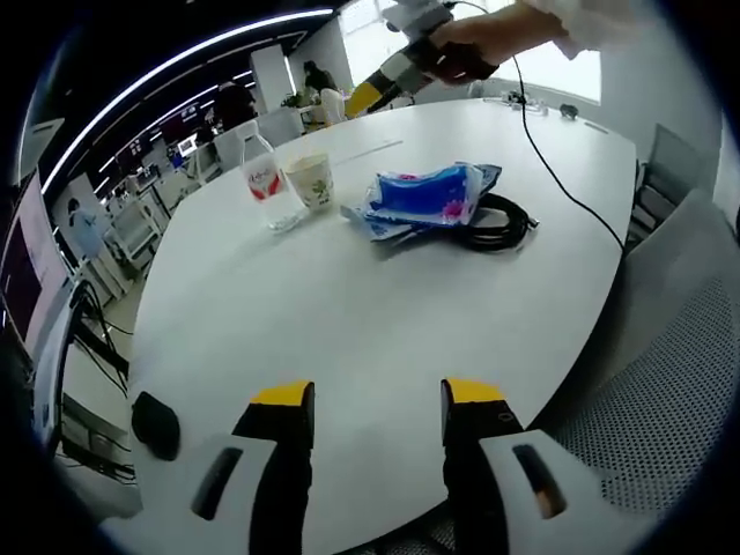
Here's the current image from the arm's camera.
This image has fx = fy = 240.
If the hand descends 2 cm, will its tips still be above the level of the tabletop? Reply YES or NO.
YES
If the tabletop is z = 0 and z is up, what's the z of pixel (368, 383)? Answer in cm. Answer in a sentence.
It's 0.0 cm up.
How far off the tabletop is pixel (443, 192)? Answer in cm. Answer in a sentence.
Its height is 4.1 cm.
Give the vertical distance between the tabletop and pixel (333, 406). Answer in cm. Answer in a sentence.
It's 0.0 cm up.
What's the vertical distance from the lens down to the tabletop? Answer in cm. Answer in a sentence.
It's 18.1 cm up.
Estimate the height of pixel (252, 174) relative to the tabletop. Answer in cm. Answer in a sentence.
Its height is 10.4 cm.
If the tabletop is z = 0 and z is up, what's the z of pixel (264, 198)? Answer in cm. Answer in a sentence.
Its height is 6.6 cm.
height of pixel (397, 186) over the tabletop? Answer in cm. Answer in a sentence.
It's 4.6 cm up.
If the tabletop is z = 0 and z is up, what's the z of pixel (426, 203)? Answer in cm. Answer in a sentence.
It's 3.1 cm up.
